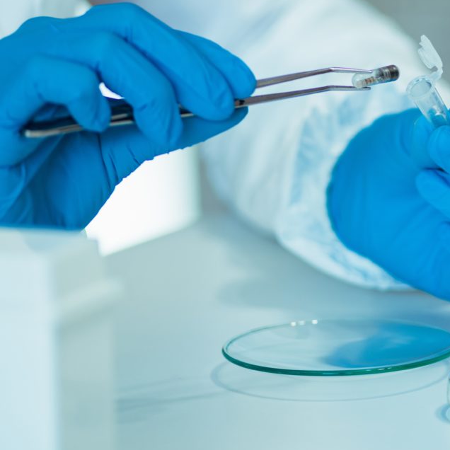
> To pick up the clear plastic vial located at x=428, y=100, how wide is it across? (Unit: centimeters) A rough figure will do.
1
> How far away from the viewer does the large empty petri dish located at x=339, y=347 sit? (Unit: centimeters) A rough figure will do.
67
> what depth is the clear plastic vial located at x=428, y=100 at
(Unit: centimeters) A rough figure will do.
68
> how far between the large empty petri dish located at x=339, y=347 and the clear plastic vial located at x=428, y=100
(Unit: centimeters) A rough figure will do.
10
